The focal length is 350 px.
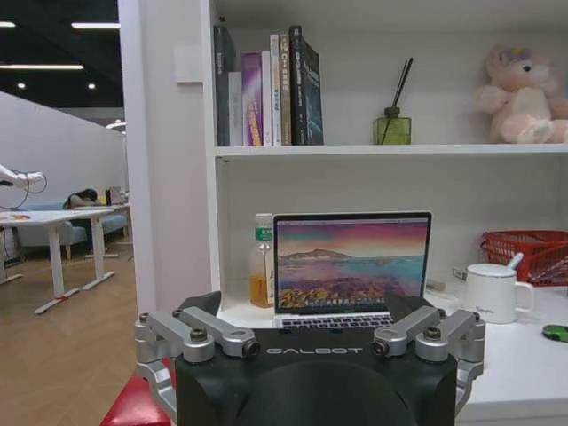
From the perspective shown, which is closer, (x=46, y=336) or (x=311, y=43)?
(x=311, y=43)

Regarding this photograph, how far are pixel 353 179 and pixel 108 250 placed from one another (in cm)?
487.5

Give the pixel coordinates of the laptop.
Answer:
(351, 271)

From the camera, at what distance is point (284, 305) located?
25.90 inches

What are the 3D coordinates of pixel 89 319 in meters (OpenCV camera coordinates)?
(-1.449, 0.743, 2.559)

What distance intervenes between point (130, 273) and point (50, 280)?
966mm

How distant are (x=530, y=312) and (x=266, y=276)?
0.526 metres

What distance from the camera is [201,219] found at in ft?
3.034

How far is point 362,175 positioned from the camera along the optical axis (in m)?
0.937

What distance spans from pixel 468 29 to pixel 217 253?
0.842m

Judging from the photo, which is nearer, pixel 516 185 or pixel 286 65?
pixel 286 65

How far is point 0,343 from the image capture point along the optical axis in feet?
7.154

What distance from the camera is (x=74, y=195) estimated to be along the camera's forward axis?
4.734 metres

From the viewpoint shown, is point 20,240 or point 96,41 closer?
point 20,240

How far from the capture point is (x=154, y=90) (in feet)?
2.901

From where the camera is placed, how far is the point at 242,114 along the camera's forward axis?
29.15 inches

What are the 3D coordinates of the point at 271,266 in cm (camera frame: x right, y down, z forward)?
(-3.0, 10.0, 72.3)

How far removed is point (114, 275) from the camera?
3681 mm
